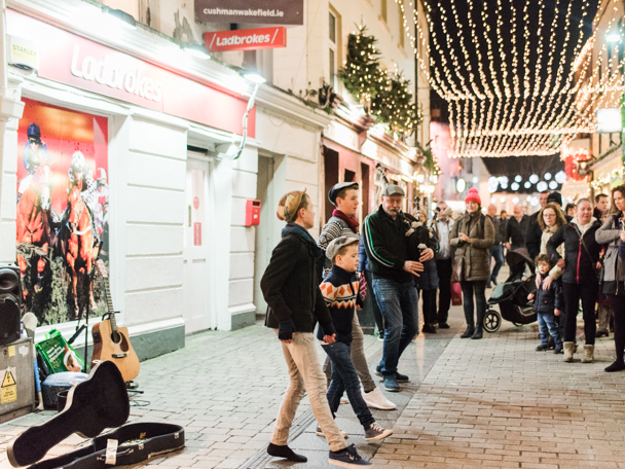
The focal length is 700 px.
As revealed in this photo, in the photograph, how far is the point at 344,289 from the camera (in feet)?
17.7

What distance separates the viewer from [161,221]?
939 cm

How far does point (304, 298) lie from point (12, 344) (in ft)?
9.42

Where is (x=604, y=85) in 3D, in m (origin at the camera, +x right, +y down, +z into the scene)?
(11.55, -5.87, 27.37)

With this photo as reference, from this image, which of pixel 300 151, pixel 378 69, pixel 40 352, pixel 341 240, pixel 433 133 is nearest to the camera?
pixel 341 240

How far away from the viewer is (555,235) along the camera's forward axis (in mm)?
8719

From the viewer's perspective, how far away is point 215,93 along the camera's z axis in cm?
1059

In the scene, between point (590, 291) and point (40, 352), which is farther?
point (590, 291)

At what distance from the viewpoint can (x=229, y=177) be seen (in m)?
11.2

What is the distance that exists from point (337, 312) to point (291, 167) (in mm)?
8291

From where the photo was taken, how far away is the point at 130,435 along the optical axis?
16.8ft

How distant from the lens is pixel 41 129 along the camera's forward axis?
7.57 metres

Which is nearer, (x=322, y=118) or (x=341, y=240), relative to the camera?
(x=341, y=240)

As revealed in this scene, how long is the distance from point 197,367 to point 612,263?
4859 mm

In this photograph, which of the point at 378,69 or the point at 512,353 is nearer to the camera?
the point at 512,353

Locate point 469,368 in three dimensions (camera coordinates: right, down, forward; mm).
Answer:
(1834, 1569, 8099)

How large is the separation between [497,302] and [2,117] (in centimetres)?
757

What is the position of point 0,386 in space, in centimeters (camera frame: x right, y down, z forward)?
(-260, 127, 591)

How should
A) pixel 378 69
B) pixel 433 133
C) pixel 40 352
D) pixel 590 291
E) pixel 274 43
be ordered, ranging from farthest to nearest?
pixel 433 133
pixel 378 69
pixel 274 43
pixel 590 291
pixel 40 352

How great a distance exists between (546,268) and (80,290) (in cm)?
585

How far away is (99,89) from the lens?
809 cm

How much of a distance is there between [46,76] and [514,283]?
23.7ft

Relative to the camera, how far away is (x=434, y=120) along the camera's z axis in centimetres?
4053
